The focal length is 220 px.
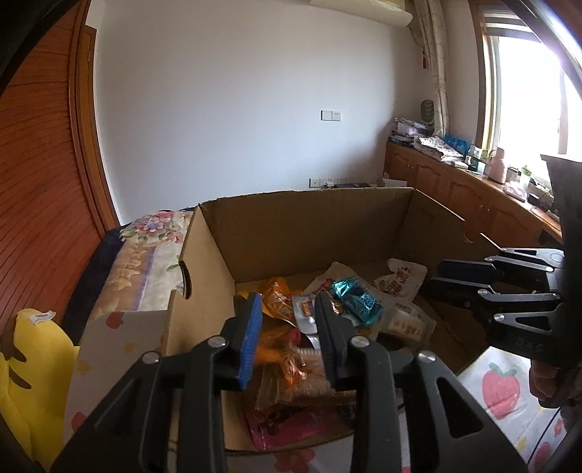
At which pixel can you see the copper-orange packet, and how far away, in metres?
(287,364), 0.148 metres

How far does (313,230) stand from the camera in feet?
0.933

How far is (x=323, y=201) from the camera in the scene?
26.6 cm

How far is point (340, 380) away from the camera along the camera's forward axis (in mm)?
63

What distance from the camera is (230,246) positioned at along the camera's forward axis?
0.269 meters

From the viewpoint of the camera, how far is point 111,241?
70.0 centimetres

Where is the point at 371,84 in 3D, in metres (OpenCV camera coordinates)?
(0.698, -1.328, 1.465)

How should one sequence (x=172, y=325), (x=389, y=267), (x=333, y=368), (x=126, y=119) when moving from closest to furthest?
(x=333, y=368), (x=172, y=325), (x=389, y=267), (x=126, y=119)

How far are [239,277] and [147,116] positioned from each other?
66.88 inches

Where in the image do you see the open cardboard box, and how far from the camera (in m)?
(309,233), 0.285 m

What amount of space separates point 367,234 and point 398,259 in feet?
0.242

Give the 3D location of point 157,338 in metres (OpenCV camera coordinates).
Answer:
(-0.157, 0.116, 0.215)

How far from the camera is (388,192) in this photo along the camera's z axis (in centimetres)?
28.1

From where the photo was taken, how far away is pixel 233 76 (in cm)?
126.2

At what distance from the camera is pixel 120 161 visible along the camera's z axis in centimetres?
135.6

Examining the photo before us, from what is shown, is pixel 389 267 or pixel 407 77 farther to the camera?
pixel 407 77

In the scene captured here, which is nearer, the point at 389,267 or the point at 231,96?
the point at 389,267

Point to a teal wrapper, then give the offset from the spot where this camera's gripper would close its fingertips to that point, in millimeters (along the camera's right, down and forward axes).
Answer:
(358, 297), offset (80, 29, 113)

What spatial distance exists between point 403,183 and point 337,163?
0.593 m

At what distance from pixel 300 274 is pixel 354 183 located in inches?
72.49
